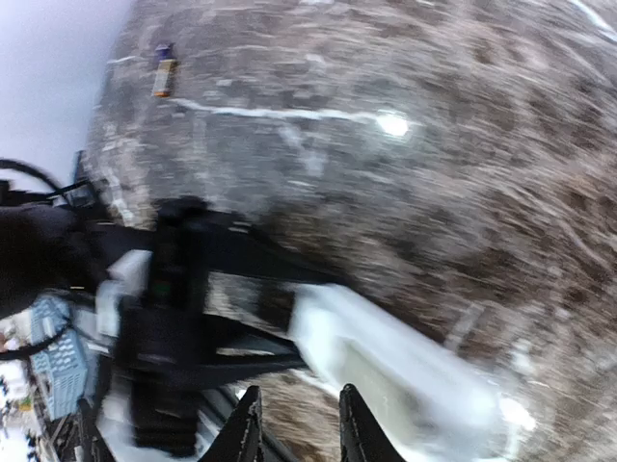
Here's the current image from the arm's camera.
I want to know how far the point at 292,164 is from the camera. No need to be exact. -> about 8in
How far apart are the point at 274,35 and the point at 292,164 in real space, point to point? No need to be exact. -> about 4in
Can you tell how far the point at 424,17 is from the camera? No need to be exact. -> about 6in
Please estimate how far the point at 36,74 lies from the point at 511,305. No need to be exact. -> about 27in
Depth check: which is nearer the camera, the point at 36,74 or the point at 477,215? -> the point at 477,215
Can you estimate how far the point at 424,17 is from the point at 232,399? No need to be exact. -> about 12in
